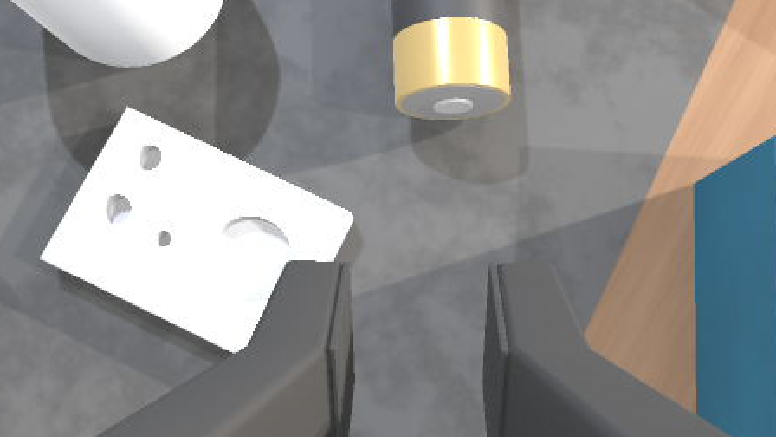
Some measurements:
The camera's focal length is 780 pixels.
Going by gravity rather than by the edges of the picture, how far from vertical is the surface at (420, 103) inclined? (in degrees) Approx. 0 deg
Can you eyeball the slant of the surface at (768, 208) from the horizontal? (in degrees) Approx. 89 deg
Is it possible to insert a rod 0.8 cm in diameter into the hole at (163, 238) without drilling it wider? No
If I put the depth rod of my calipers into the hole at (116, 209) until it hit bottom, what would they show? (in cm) Approx. 0.6 cm
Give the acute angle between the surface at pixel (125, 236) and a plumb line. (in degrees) Approx. 90 deg
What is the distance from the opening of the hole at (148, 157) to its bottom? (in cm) Approx. 0.6 cm
